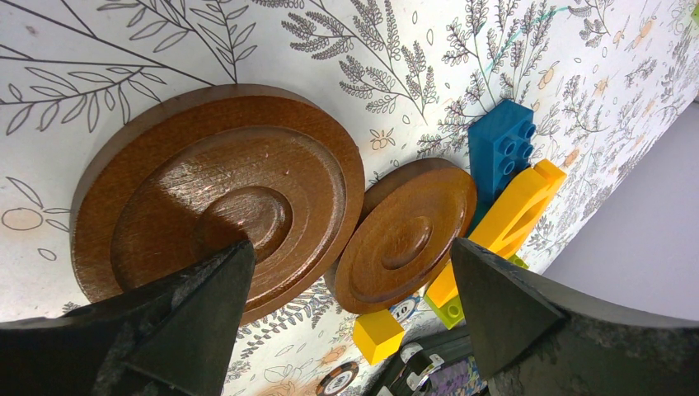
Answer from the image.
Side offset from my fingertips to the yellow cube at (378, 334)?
Roughly 0.7 in to the right.

